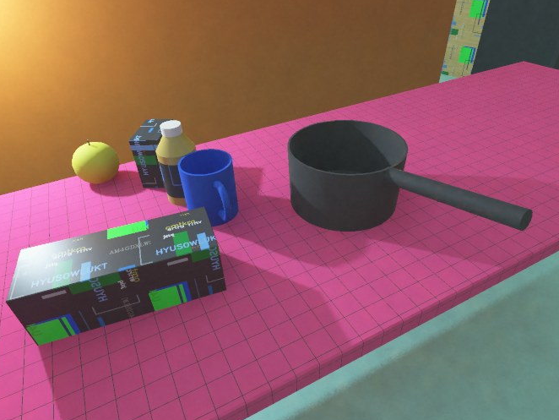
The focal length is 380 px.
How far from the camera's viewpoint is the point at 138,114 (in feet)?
3.186

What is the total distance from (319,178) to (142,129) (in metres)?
0.321

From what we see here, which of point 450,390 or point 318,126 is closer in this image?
point 318,126

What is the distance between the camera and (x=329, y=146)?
0.631 meters

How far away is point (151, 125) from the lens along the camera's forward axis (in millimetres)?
631

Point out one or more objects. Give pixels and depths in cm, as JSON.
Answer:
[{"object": "box", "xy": [115, 275], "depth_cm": 38.4}, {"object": "mug", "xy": [209, 184], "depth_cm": 51.0}, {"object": "bottle", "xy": [171, 157], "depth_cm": 54.6}, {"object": "pot", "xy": [370, 190], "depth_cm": 49.1}]

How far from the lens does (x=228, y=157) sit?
54.6 centimetres

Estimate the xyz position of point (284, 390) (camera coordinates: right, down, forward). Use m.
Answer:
(0.005, 0.176, 0.367)

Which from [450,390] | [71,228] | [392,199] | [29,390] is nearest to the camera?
[29,390]

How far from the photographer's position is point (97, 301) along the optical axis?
0.395 metres

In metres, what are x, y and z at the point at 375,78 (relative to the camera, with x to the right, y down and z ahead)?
(0.323, -0.445, 1.269)

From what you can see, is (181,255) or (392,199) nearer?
(181,255)

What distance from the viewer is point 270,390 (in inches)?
13.98

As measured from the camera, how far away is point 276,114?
1.164 meters

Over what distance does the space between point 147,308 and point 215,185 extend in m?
0.177

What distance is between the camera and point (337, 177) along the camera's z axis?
0.479m

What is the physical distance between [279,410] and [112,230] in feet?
2.376

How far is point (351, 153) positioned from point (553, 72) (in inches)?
30.97
